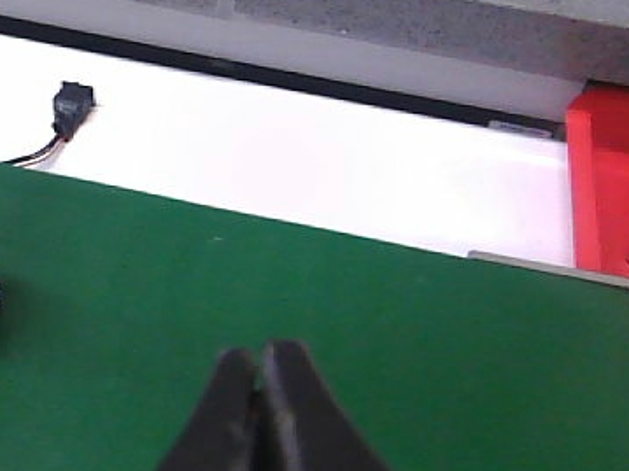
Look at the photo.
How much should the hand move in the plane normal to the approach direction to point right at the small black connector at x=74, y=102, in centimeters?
left by 11.4cm, then down by 6.8cm
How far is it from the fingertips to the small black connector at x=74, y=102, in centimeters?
42.3cm
